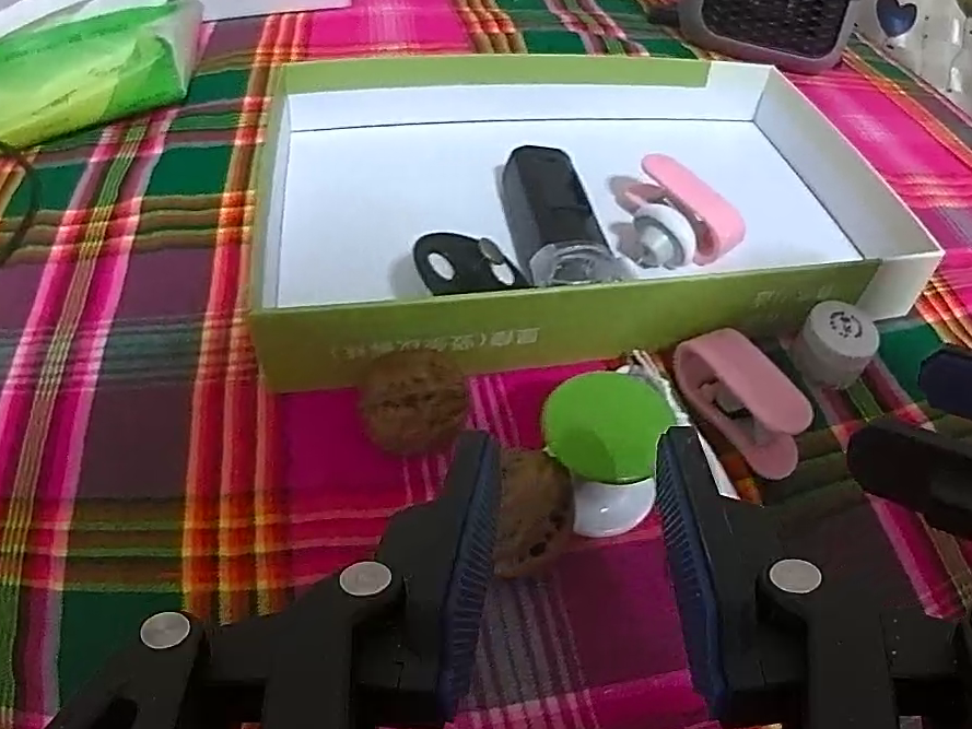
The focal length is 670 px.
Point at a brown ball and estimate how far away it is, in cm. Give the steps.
Position in the image: (409, 395)
Opposite edges: (360, 408), (466, 394)
Apparent span = √((466 - 360)² + (408 - 394)²) = 107 px
Real span ≈ 2.8 cm
Depth = focal length · real span / apparent span = 670 · 2.8 / 107 = 17.5 cm
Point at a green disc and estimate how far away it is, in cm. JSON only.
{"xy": [604, 424], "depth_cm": 16.1}
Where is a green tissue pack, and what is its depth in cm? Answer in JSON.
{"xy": [105, 45], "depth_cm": 25.8}
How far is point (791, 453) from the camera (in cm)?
18.9
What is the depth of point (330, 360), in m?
0.18
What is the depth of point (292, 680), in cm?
5.9
